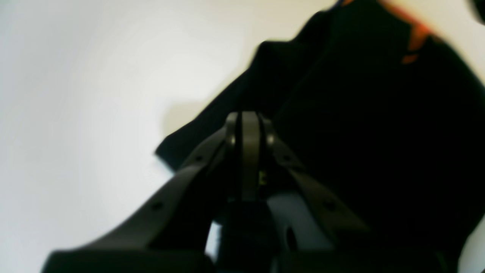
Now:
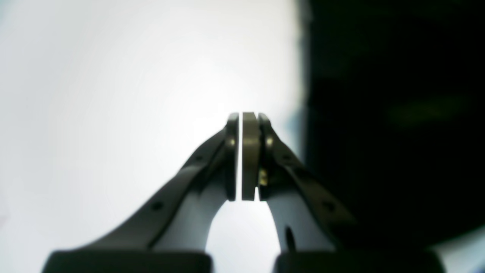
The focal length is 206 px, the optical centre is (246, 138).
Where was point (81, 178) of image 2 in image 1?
[48, 181]
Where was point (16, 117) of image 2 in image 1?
out of view
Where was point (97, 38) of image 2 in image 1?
[98, 44]
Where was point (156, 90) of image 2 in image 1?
[151, 99]
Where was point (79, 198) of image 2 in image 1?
[40, 204]
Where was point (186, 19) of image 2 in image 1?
[192, 40]
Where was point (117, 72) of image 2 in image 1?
[113, 78]
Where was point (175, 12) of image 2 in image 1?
[182, 33]
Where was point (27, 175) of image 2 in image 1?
out of view
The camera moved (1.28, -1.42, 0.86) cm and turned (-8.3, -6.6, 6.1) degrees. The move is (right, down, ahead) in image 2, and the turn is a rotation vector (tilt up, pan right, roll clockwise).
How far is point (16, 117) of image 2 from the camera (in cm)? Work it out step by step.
Same point in image 1: out of view, so can't triangulate
Depth: about 30.8 cm
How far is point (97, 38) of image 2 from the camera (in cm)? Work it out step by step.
Same point in image 1: (98, 44)
Lens distortion: small
Without the rotation = (98, 44) rotated by (8.3, 6.6, -6.1) degrees = (112, 30)
Shift in x = 112 - 97 = 15 px
Pixels from centre = 112 - 246 = -134 px
Depth = (focal length * move right - pixels from centre * move ahead) / shift = (206 * 1.28 - (-134) * 0.86) / 15 = (263.68 - (-115.24)) / 15 = 378.92 / 15 = 25.3 cm
